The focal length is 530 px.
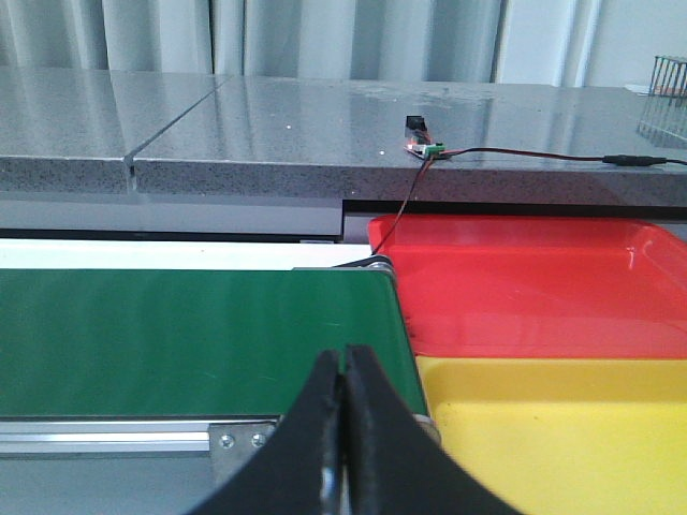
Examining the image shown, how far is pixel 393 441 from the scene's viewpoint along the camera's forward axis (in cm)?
7.7

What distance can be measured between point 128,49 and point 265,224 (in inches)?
31.00

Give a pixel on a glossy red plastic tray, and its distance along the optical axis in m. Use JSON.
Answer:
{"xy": [515, 283], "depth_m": 0.531}

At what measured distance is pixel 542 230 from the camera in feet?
1.94

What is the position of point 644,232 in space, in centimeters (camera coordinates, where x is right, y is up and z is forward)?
(33.6, 1.4, 58.9)

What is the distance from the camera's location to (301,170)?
555 millimetres

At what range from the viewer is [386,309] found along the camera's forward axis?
1.155 ft

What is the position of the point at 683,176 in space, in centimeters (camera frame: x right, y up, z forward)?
(36.3, 7.3, 56.5)

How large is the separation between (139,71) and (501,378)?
40.17 inches

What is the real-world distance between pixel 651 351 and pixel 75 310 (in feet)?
1.43

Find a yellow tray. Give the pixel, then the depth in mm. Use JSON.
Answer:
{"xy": [558, 430], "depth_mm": 349}

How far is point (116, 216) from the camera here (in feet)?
1.92

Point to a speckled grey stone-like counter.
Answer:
(269, 119)

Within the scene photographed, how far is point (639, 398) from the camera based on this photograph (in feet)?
1.23

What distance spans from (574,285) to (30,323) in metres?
0.47

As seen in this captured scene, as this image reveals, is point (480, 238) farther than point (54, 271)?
Yes

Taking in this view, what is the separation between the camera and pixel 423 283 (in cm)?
52.5

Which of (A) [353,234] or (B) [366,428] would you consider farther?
(A) [353,234]

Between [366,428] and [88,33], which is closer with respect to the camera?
[366,428]

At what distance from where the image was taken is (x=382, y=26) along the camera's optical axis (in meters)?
1.16
